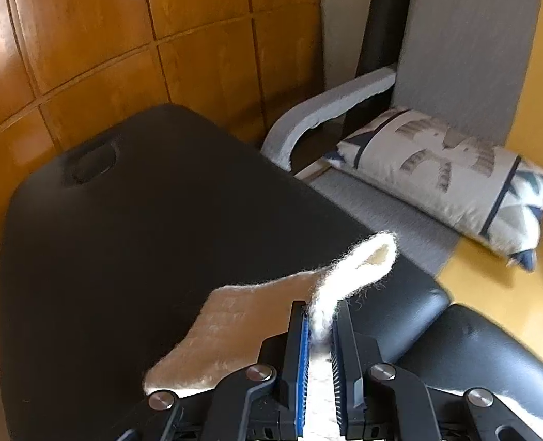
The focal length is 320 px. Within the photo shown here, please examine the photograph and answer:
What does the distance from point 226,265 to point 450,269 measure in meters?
0.425

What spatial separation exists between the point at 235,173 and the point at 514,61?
72.8 centimetres

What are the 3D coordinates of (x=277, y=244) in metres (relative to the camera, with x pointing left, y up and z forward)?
(-0.007, -0.030, 0.398)

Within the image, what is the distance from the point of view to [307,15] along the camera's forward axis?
1165 mm

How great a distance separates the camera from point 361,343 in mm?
90

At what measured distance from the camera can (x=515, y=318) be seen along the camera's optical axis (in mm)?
429

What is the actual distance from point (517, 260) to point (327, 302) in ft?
1.874

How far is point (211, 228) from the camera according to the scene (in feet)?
1.431

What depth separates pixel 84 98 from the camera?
0.766 m

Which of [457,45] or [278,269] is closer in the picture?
[278,269]

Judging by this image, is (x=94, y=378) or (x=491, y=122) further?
(x=491, y=122)

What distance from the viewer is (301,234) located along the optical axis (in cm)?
40.3

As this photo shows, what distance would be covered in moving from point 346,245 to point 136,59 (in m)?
0.853

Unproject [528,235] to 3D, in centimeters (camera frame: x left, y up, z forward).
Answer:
(-49.4, -2.6, 46.8)

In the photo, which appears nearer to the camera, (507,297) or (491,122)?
(507,297)

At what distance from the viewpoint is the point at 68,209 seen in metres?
0.536

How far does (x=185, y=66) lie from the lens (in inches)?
37.37

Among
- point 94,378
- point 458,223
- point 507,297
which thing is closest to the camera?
point 94,378

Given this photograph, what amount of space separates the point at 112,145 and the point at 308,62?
0.978m

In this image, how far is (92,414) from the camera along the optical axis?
0.259m

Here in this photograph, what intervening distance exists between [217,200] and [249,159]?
111 millimetres

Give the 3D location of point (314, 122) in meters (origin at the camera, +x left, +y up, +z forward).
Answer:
(-0.095, 0.224, 0.696)

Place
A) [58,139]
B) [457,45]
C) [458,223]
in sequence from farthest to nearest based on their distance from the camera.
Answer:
[58,139] → [457,45] → [458,223]
